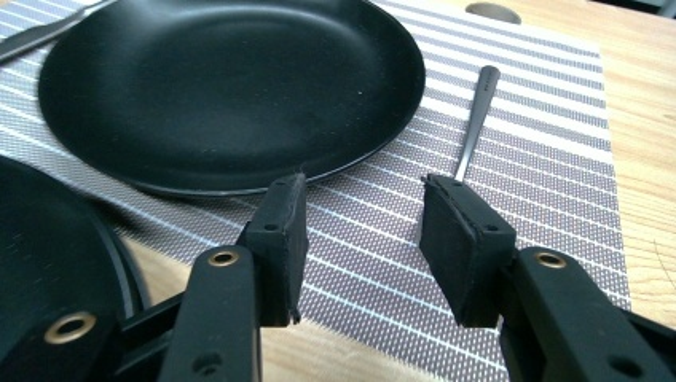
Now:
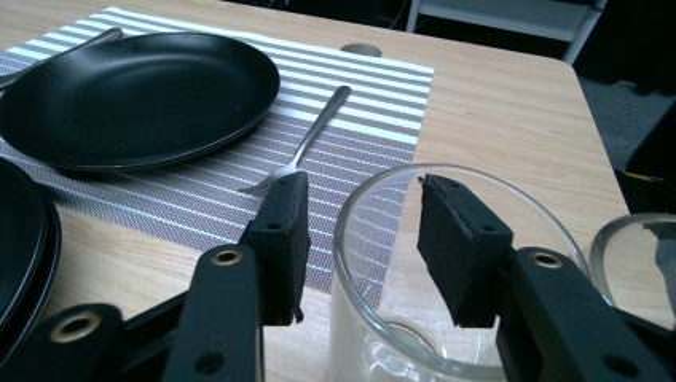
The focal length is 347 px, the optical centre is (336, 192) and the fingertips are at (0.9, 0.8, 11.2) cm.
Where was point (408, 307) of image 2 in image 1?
out of view
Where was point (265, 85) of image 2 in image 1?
[396, 59]
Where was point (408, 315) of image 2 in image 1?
out of view
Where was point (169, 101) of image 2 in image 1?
[265, 75]
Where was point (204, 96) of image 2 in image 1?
[311, 69]
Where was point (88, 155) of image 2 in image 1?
[165, 160]
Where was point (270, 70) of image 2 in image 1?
[399, 35]
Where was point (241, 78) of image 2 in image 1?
[356, 46]
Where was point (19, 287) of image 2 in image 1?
out of view
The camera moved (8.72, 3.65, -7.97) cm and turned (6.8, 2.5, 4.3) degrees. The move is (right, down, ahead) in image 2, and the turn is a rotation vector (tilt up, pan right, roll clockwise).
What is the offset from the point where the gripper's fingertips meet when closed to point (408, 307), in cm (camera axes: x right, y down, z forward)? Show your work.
Same point in image 1: out of view, so can't triangulate
Estimated depth: about 17.4 cm
Right of the camera: about 3.7 cm
Down from the camera: about 5.9 cm
Offset = (right, down, depth) - fingertips = (3.7, 5.9, 17.4) - (0.9, 0.8, 11.2) = (2.8, 5.1, 6.2) cm
Would closing now pinch that exact spot? no
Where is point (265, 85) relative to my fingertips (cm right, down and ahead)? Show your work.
Same point in image 1: (396, 59)
Lens distortion: small
With the camera's turn undone = (396, 59) rotated by (-6.8, -2.5, -4.3) degrees = (370, 102)
Parallax in x = 370 - 265 = 105 px
Pixels from centre = 370 - 336 = 34 px
Depth = (focal length * move right - pixels from centre * move ahead) / parallax = (347 * 8.72 - 34 * (-7.97)) / 105 = (3025.84 - (-270.98)) / 105 = 3296.82 / 105 = 31.4 cm
Right of the camera = (x - centre x) * depth / focal length = (265 - 336) * 31.4 / 347 = -6.4 cm
Down from the camera = (y - centre y) * depth / focal length = (85 - 192) * 31.4 / 347 = -9.7 cm
Offset = (right, down, depth) - fingertips = (-6.4, -9.7, 31.4) - (0.9, 0.8, 11.2) = (-7.3, -10.5, 20.2) cm
Would closing now pinch that exact spot? no
